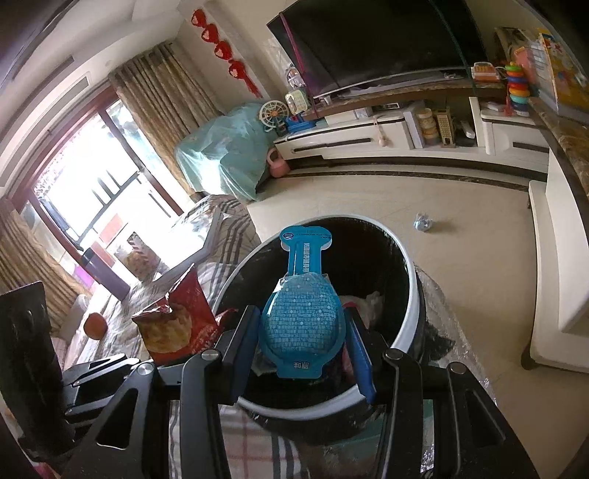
Locate a crumpled wrapper with one point. Return JSON.
Answer: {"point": [423, 221]}
Along the viewing direction, how far away is point (151, 310)? I need it in inches. Roughly is fine. Return JSON.
Answer: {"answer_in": 6}
Locate the blue blister pack and estimate the distance from the camera (inches). Return JSON.
Answer: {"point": [303, 313], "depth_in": 4}
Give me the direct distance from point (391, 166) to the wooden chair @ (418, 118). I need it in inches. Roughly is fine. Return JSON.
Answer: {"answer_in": null}
Find the red bag and give the pixel. Return JSON.
Answer: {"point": [176, 324]}
Point (108, 201) from point (177, 189), distance? I need it in inches. Roughly is fine. Return JSON.
Answer: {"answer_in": 72}
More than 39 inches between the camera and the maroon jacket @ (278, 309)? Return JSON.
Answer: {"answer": null}
